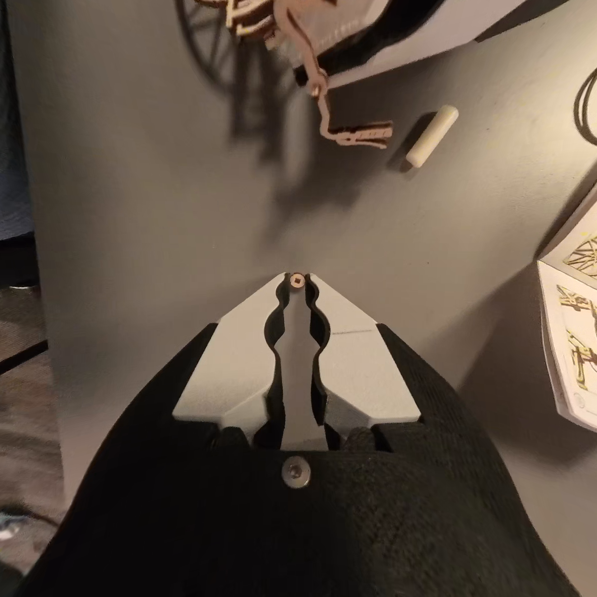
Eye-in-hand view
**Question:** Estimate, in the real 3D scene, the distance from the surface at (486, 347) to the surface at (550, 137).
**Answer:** Just about 123 millimeters.

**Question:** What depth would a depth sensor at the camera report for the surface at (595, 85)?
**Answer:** The depth is 123 millimeters.

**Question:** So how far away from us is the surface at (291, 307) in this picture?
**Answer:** The depth is 162 millimeters.

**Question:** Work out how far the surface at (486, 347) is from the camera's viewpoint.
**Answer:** Around 169 millimeters.

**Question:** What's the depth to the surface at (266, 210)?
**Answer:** About 143 millimeters.

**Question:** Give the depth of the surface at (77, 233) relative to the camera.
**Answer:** It's roughly 148 millimeters from the lens.

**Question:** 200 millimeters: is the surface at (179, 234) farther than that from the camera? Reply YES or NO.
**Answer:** NO.

